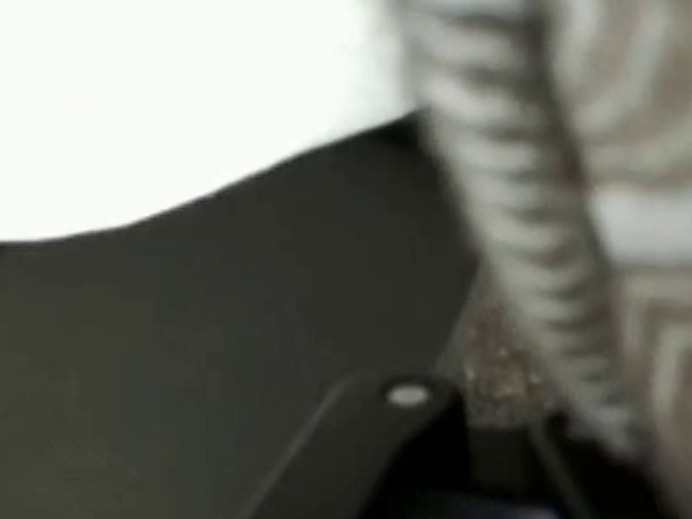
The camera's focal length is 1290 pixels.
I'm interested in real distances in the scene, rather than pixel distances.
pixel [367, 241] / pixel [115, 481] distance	10.7 cm
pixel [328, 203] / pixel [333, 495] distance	29.7 cm
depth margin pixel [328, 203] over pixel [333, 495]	29.4 cm
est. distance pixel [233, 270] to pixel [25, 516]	9.0 cm
